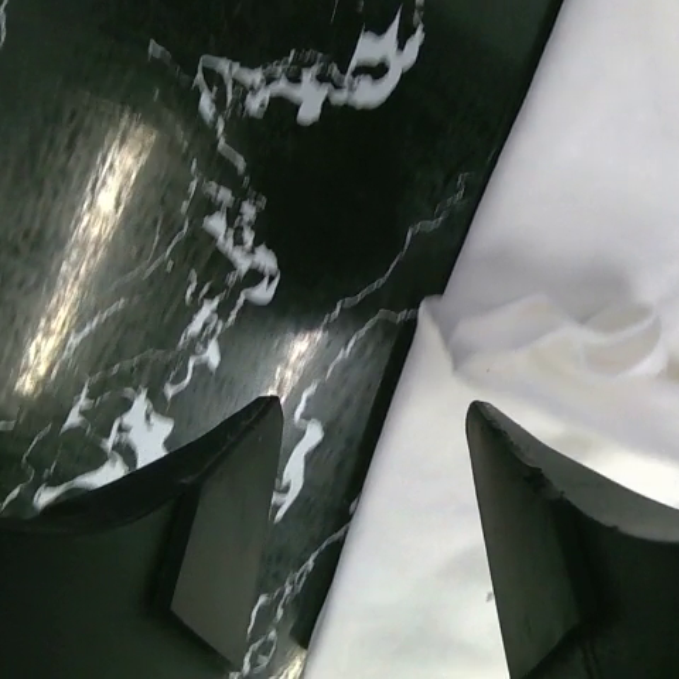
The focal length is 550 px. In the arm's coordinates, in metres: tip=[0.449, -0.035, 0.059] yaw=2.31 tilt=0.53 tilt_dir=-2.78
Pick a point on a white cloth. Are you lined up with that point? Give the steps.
White cloth: at (620, 197)
Where the gripper would land: (347, 350)
Offset right in the image ≈ 0.092 m
Offset up in the image ≈ 0.052 m
Image right, in the arm's axes = (cos(yaw), sin(yaw)) = (cos(2.31), sin(2.31)) = (-0.674, 0.739)
Image up, in the arm's axes = (-sin(yaw), cos(yaw)) = (-0.739, -0.674)
Move = offset right × image right + offset up × image up = 0.092 × (-0.674, 0.739) + 0.052 × (-0.739, -0.674) = (-0.100, 0.033) m
Goal = tip + move = (0.449, -0.035) + (-0.100, 0.033) = (0.349, -0.002) m
Length of the move = √((-0.100)² + 0.033²) = 0.105 m
Lined up (within 0.02 m)? 0.105 ≥ 0.02, so no
